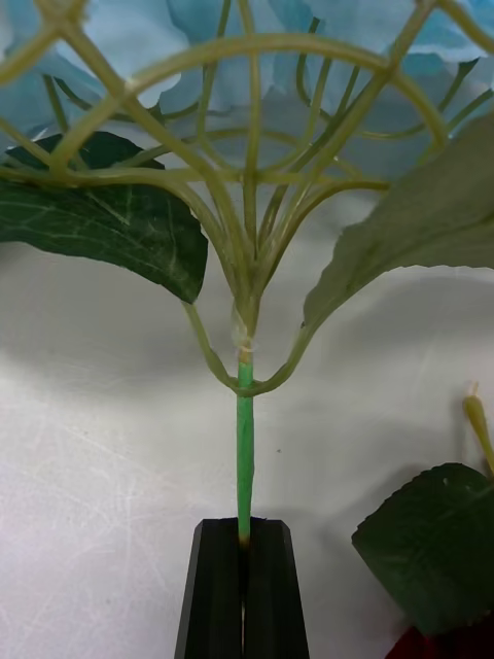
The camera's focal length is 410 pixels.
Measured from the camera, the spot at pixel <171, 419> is 12.1 cm away.
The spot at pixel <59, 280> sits 12.0 cm from the camera.
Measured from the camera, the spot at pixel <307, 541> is 12.2 cm away.
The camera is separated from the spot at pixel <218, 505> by 12.3 cm.
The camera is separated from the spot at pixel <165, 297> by 11.9 cm.
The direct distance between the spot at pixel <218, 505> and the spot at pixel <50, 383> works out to 6.3 cm.
